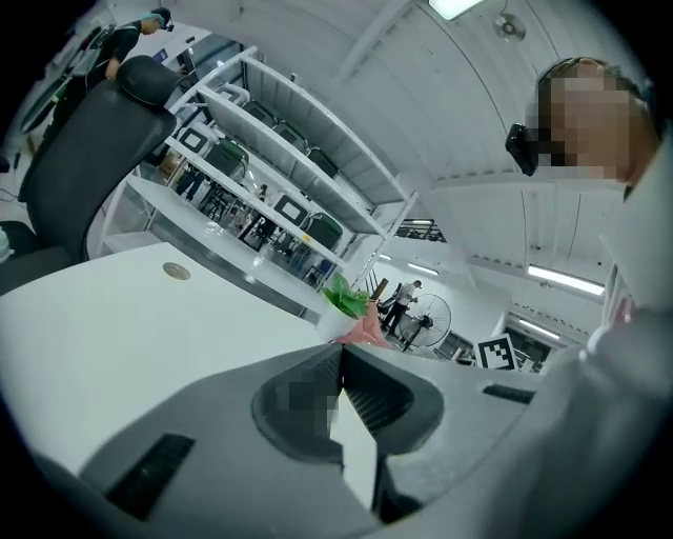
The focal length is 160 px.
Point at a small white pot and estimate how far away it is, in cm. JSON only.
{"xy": [334, 324], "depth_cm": 40.1}
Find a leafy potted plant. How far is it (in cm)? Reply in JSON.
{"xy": [347, 305], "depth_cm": 41.4}
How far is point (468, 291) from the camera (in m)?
3.500
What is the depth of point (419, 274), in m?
4.786
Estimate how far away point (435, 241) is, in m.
3.616
